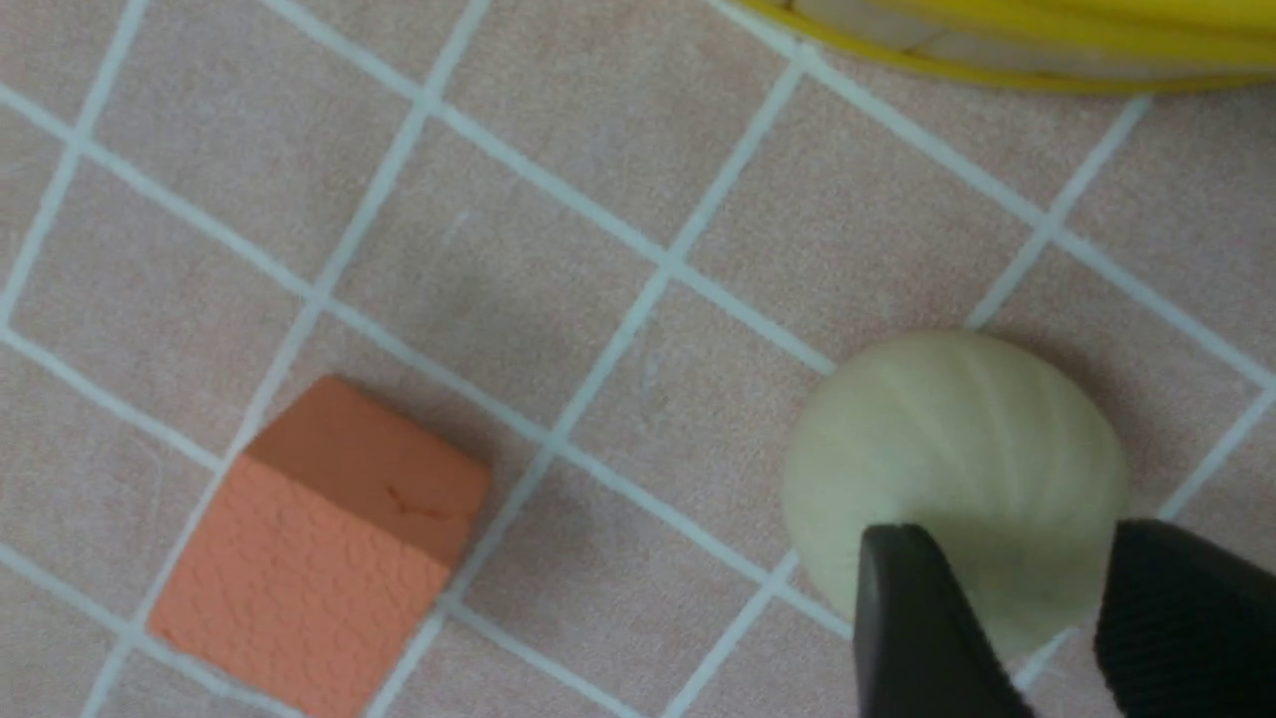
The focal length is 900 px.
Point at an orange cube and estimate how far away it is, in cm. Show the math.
Position in the image: (316, 564)
Endpoints: (218, 490), (426, 612)
Apparent span = sqrt((426 - 218)^2 + (612 - 490)^2) = 241 px
Real span: about 3.5 cm
Distance from the camera = focal length * real span / apparent span = 900 * 3.5 / 241 = 13.1 cm
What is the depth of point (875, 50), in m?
0.13
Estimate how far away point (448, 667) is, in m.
0.17
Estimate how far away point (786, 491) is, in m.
0.14
